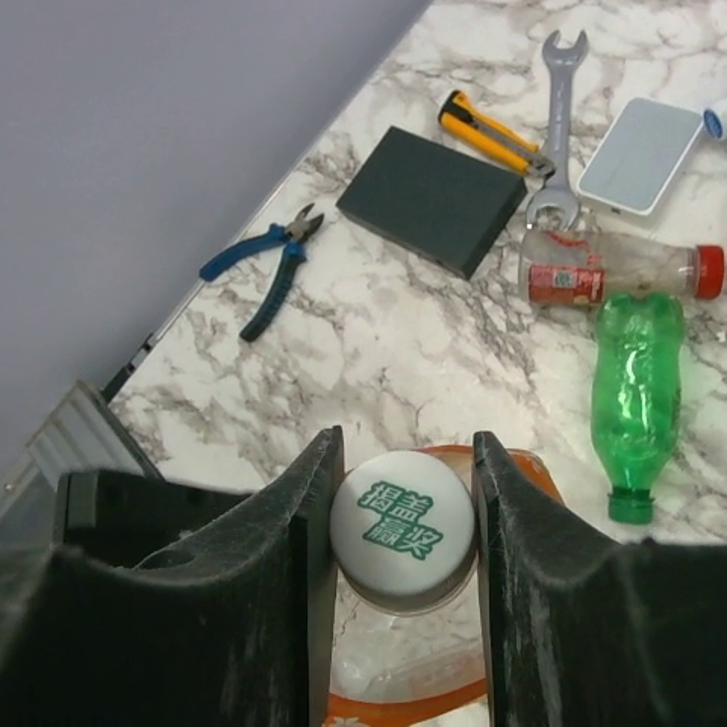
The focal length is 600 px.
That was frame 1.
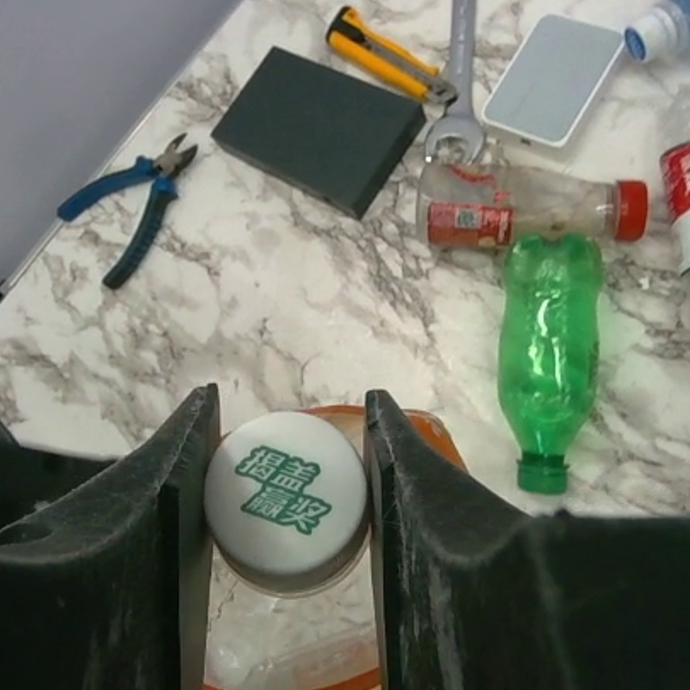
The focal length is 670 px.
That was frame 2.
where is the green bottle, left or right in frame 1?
right
